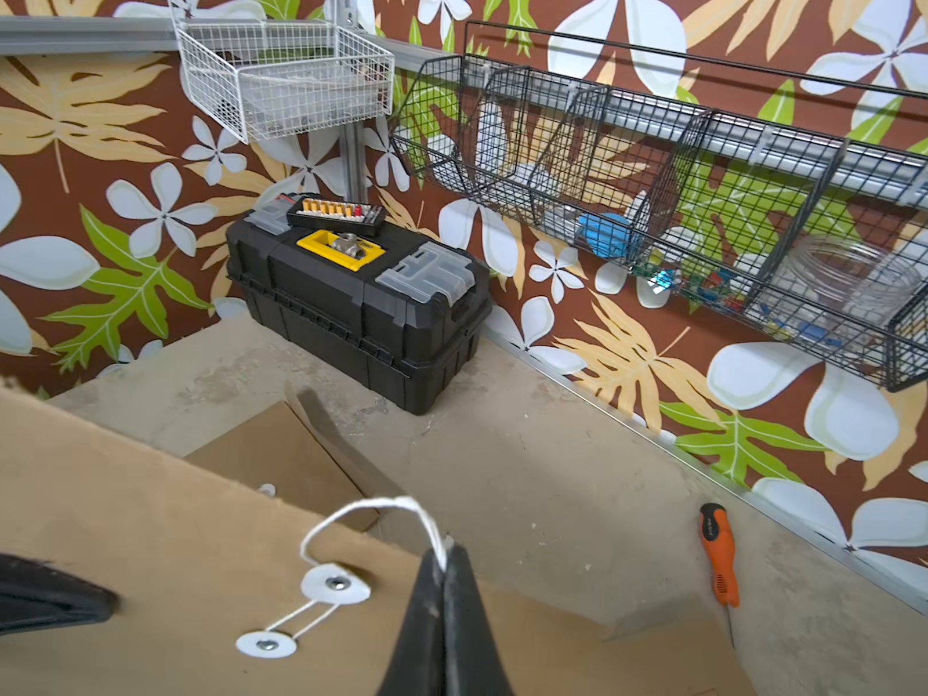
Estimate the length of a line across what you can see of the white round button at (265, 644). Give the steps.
Physical size ~ 2.5 cm
Edge pixels: (236, 644), (296, 644)
Size in pixels = 296 - 236 = 60 px
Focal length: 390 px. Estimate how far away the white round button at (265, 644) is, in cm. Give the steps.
Depth = focal length * physical size / size in pixels = 390 * 2.5 / 60 = 16.2 cm
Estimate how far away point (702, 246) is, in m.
0.476
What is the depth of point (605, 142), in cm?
49.7
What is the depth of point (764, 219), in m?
0.425
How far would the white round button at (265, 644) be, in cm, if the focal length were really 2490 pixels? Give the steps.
Depth = focal length * physical size / size in pixels = 2490 * 2.5 / 60 = 103.8 cm
